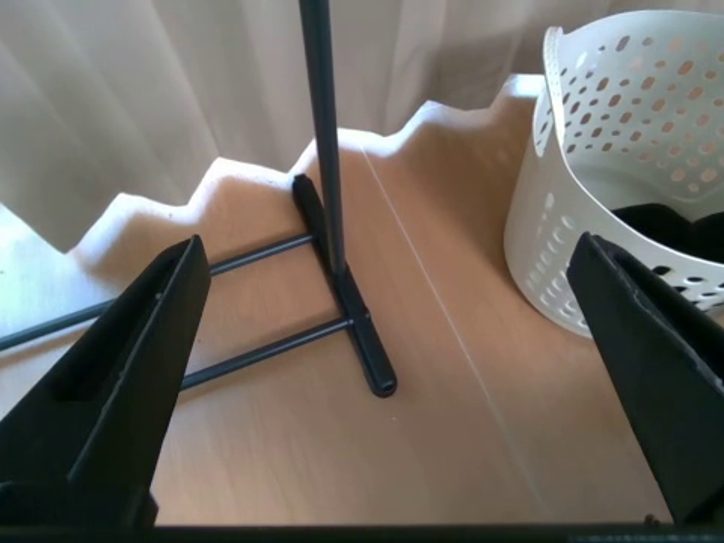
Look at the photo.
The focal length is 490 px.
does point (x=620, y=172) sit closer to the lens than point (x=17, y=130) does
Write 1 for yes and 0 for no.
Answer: 0
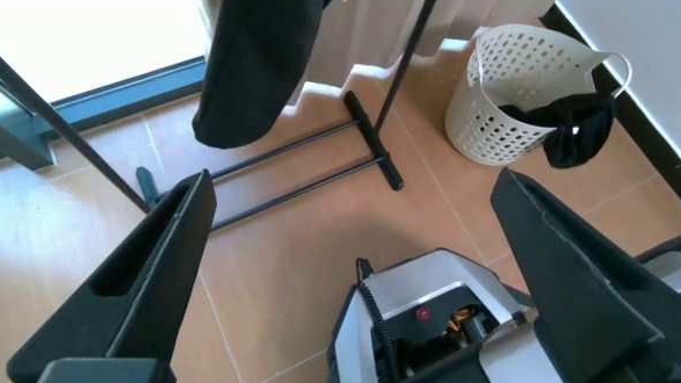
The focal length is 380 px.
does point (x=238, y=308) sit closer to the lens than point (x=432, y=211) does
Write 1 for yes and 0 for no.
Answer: 1
